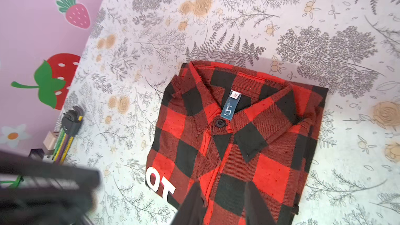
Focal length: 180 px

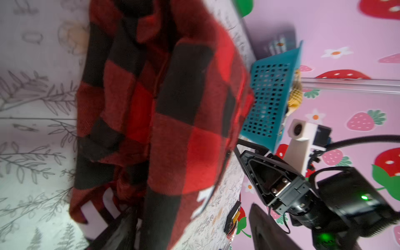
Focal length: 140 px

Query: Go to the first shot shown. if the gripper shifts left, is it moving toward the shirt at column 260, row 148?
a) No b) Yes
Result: a) No
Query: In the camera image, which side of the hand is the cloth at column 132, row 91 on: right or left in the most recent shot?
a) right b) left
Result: b) left
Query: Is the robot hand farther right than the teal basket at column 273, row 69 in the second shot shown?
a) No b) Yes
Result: a) No
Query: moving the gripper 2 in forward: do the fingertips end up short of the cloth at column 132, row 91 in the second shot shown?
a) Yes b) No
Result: b) No
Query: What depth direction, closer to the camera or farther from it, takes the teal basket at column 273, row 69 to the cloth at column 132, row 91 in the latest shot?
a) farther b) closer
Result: b) closer
